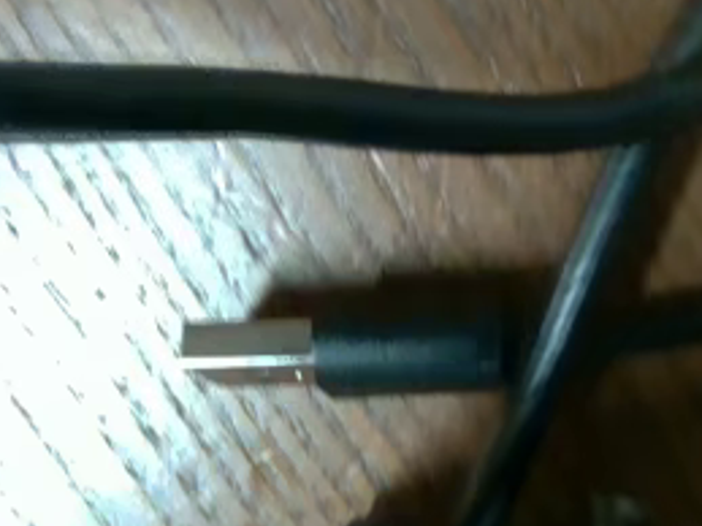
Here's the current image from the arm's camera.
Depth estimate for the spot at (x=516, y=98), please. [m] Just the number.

0.079

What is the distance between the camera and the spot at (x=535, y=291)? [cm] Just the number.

8.8

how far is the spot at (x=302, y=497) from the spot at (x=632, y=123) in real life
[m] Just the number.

0.052

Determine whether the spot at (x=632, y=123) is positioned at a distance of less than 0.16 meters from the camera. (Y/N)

Y

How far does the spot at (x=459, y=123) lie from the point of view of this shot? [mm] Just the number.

78

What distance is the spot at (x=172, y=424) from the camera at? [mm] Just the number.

97

